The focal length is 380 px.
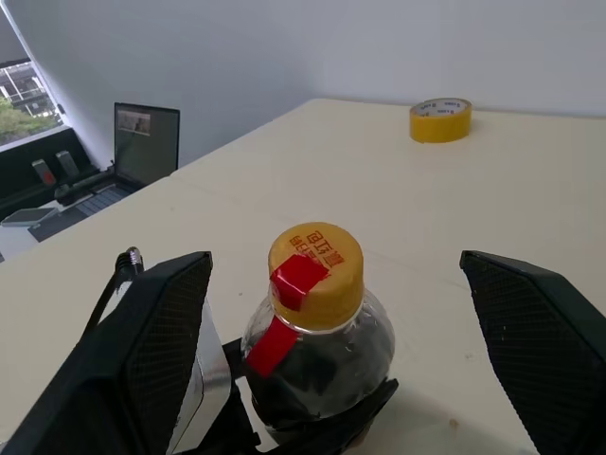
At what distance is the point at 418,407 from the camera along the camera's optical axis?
242 mm

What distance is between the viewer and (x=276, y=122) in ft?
2.665

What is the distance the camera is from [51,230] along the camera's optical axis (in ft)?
2.760

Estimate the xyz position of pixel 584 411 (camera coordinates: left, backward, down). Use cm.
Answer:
(-4.8, -6.1, 3.0)

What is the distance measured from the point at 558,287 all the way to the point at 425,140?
0.545 meters

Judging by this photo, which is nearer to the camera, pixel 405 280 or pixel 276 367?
pixel 276 367

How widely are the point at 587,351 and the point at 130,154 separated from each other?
1032 millimetres

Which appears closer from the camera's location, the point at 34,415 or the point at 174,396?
the point at 34,415

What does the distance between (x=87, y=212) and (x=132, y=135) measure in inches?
8.78

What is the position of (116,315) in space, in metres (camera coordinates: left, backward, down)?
(0.032, -0.066, 0.015)

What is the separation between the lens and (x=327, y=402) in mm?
136

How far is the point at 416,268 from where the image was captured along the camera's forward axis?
1.149ft

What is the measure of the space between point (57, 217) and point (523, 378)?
3.262 ft

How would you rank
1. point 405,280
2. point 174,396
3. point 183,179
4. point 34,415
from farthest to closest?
point 183,179 > point 405,280 > point 174,396 > point 34,415

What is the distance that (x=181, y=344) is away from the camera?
0.078 metres

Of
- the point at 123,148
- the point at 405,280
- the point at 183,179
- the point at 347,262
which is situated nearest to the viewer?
the point at 347,262

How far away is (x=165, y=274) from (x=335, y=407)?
9.3 cm

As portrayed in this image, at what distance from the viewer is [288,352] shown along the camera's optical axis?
0.417ft

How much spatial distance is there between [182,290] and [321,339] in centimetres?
6.0

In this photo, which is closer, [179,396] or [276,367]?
[179,396]

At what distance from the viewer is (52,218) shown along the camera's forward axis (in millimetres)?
864

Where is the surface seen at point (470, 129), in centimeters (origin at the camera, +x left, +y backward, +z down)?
(-27.3, -58.5, -15.7)

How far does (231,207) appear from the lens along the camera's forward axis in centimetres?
53.3
